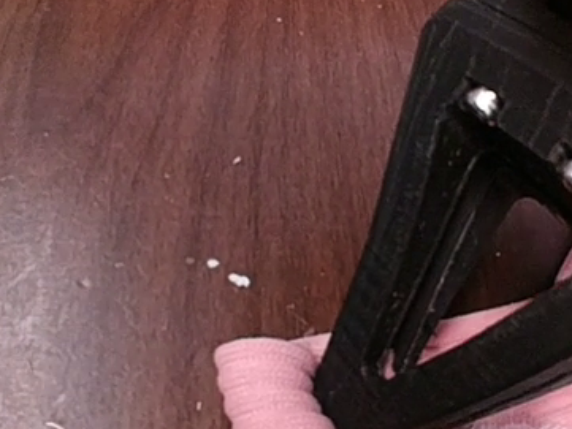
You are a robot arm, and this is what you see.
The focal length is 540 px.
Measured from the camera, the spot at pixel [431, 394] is 7.8 centimeters away.
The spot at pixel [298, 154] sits 13.9 centimeters from the camera.
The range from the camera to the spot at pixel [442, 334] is 10.9 centimeters.
